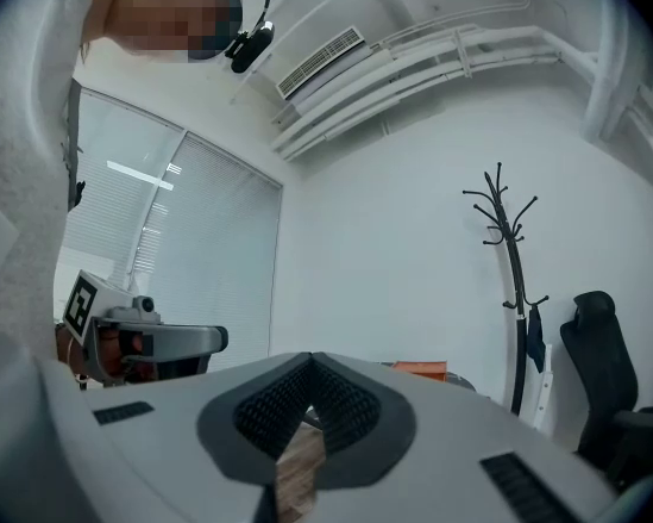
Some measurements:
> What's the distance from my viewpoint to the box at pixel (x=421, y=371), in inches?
Depth: 24.9 inches.
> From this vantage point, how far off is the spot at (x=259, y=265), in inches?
57.7 inches, roughly.
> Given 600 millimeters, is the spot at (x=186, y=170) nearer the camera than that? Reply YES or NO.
NO
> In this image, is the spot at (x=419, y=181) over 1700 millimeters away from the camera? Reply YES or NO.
NO
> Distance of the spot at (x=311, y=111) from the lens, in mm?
1397 millimeters, roughly.
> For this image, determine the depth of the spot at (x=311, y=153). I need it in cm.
The camera is 223.6 centimeters from the spot at (x=311, y=153).
